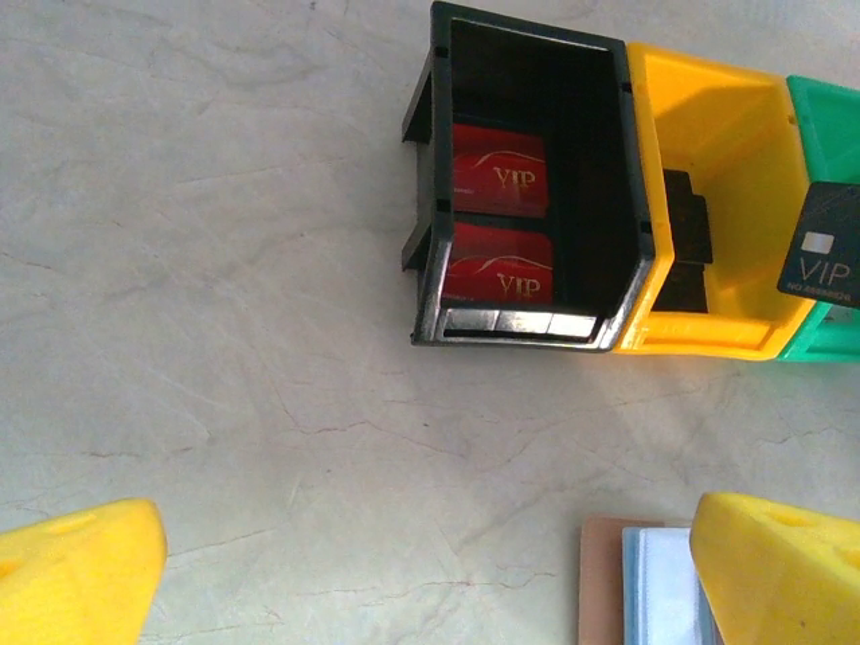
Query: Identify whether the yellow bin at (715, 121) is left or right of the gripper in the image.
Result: Right
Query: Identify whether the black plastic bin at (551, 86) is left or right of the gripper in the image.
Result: Right
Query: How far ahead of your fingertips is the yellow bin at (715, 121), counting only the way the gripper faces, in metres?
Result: 0.322 metres
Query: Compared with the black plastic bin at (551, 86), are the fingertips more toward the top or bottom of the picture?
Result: Bottom
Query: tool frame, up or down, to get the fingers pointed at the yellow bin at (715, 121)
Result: Up
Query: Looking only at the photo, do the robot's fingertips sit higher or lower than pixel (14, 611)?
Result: Higher
